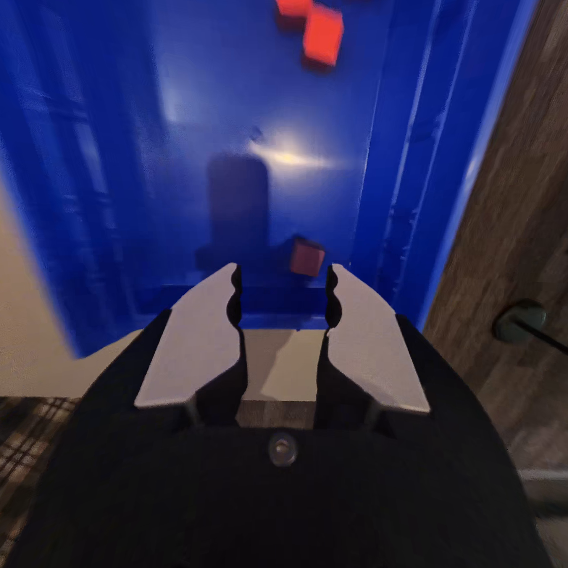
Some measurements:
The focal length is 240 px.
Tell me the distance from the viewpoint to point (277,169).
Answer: 19.6 cm.
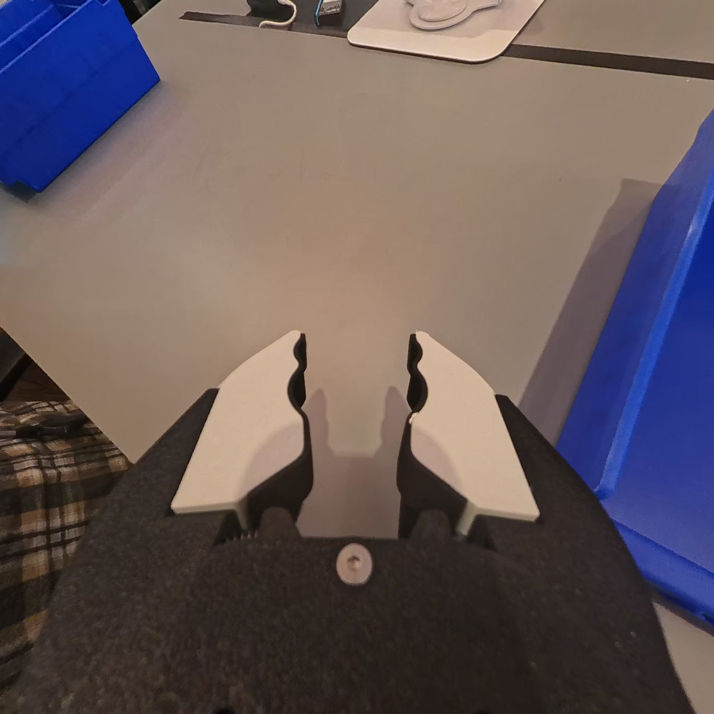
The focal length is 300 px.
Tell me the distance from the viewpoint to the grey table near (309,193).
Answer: 33.1 cm.
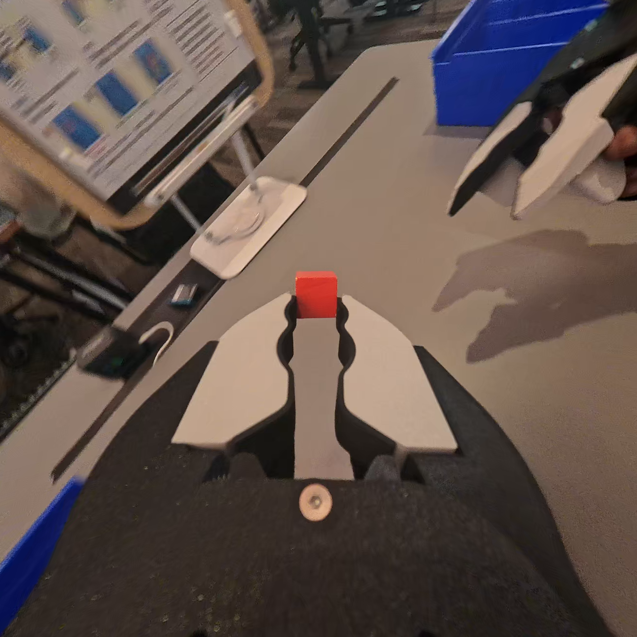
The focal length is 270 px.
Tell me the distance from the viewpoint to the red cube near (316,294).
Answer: 12.7 cm.
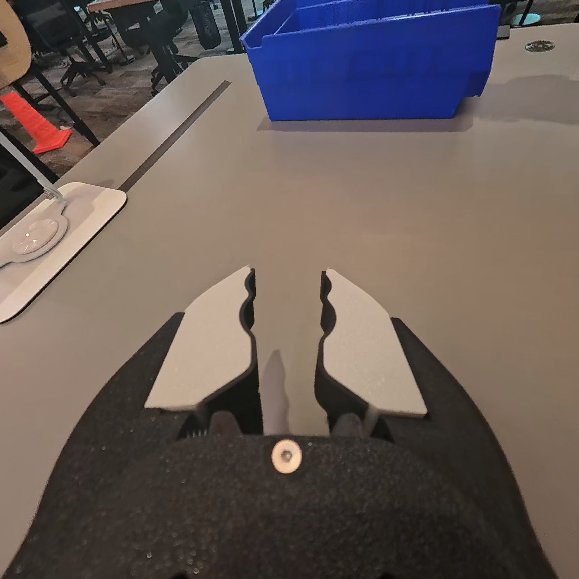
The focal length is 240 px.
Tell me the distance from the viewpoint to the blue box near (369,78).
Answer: 30.2 cm.
